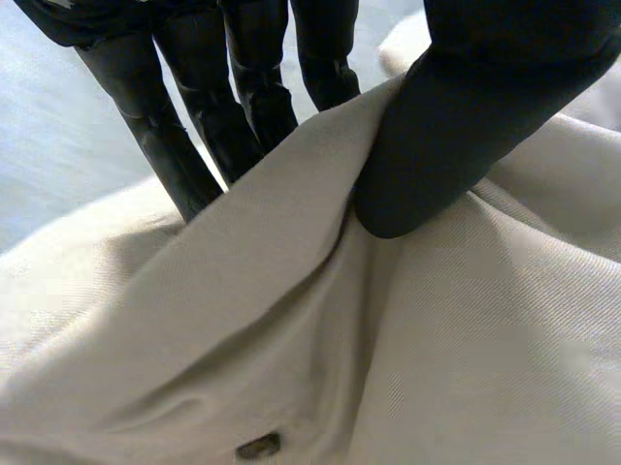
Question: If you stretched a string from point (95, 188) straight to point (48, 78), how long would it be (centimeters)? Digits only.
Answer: 17.4

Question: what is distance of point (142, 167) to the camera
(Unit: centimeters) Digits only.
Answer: 57.6

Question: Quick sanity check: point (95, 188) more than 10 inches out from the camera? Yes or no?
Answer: Yes

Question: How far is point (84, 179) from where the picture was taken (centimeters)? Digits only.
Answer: 54.1

